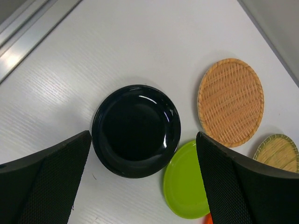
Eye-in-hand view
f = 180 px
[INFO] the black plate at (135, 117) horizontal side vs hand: Left.
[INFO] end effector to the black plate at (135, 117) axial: 10 centimetres.
